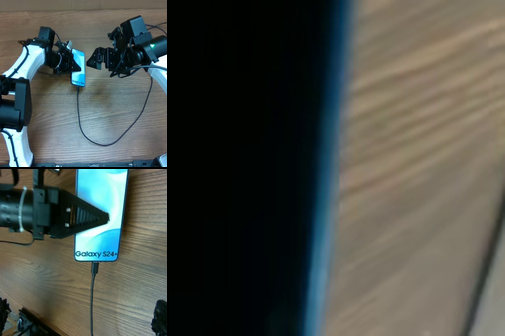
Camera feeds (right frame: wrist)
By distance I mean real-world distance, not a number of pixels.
Prompt: What is the direct line distance between the point at (405, 239) and the point at (464, 75)? Tell me briefly.
Response: About 6.8 cm.

Prompt: What is the direct line distance between the point at (408, 47) and the point at (408, 80)? Tell me briefly.
Response: About 1.2 cm.

Prompt: What is the direct line distance between the point at (473, 141) and the point at (417, 283)? Tell me briefly.
Response: About 6.5 cm.

